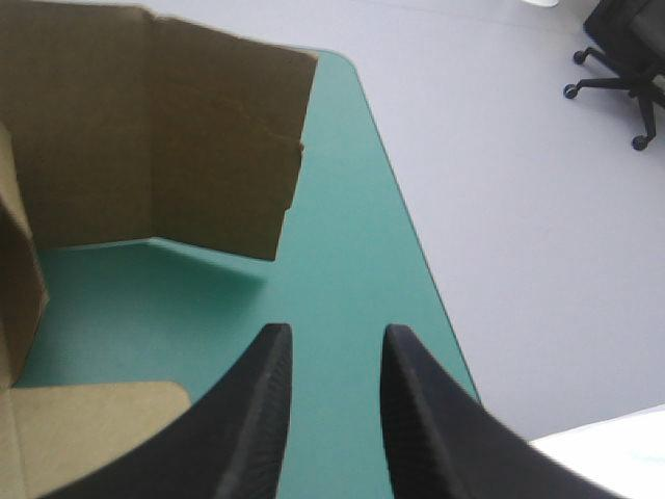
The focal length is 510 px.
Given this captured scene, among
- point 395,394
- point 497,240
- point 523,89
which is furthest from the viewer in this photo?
point 523,89

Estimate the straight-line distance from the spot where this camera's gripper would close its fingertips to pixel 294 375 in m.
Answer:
0.283

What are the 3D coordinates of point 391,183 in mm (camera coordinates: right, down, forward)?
(65, -46, 561)

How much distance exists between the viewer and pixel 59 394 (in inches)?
13.20

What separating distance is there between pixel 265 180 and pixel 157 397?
0.545 ft

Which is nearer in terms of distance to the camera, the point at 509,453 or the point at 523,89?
the point at 509,453

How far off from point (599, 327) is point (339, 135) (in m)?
0.520

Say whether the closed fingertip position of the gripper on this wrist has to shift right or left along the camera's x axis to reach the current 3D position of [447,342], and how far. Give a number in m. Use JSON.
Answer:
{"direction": "right", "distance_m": 0.100}

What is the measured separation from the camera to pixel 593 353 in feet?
2.475

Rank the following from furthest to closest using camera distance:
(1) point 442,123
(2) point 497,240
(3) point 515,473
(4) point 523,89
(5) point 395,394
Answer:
(4) point 523,89 → (1) point 442,123 → (2) point 497,240 → (5) point 395,394 → (3) point 515,473

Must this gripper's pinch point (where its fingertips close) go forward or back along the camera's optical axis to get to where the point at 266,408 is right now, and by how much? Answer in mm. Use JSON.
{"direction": "back", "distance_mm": 36}

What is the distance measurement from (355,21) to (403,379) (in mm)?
1163

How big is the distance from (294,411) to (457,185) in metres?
0.622

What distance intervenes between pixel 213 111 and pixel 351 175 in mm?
244

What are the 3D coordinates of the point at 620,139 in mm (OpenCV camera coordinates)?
(671, -198, 1202)

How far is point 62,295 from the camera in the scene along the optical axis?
378 millimetres

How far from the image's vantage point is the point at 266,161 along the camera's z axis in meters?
0.352

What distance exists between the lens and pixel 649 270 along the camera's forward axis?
3.034 feet

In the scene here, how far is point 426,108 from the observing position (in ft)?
3.354

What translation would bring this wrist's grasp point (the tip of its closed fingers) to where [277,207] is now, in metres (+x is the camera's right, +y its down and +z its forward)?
(-0.041, -0.046, 0.262)

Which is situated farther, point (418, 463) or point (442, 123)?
point (442, 123)

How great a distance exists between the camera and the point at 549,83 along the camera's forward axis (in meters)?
1.262

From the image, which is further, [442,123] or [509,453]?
[442,123]

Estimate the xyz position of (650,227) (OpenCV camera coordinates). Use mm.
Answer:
(626, 4, 1016)

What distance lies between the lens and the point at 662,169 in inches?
46.08

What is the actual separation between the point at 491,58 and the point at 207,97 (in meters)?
1.081

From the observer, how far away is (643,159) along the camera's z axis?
1.177m
